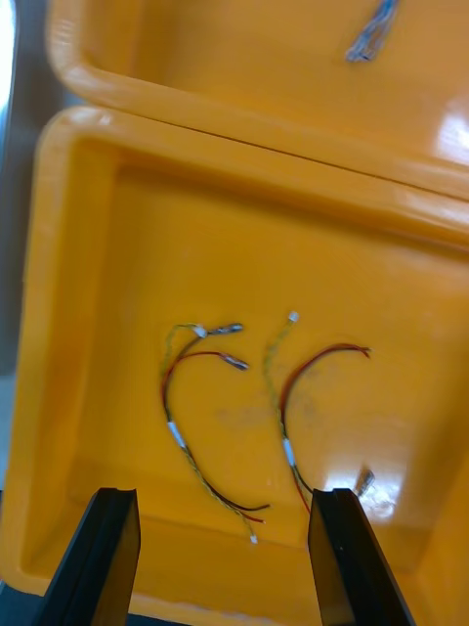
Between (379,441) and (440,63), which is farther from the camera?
(379,441)

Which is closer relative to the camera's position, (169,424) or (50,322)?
(50,322)

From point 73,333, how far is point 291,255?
15.2 centimetres

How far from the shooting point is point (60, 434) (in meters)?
0.270

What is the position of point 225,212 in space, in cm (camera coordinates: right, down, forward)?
(-0.1, -6.6, 25.4)

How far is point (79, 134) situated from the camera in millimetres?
182

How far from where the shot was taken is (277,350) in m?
0.277

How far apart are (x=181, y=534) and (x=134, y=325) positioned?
17.7cm

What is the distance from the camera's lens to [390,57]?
0.750 ft

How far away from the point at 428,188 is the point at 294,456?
0.210m

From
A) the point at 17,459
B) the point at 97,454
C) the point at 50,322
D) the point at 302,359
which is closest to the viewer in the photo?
the point at 50,322

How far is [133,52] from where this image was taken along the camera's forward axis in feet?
0.750

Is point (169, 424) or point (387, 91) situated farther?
point (169, 424)

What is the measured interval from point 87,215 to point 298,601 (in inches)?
12.01

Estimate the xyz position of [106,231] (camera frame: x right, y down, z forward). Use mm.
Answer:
(-79, -54, 257)

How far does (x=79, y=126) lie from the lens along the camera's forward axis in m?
0.181

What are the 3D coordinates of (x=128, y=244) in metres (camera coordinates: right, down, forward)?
(-0.066, -0.046, 0.260)

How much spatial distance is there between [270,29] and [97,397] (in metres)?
0.269

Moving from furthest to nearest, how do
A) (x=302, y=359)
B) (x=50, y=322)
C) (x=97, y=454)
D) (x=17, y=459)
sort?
(x=97, y=454)
(x=302, y=359)
(x=17, y=459)
(x=50, y=322)

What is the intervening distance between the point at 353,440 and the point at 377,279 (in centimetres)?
12.5

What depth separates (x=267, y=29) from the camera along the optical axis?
226 mm

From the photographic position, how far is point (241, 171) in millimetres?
187

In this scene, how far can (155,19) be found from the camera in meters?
0.225
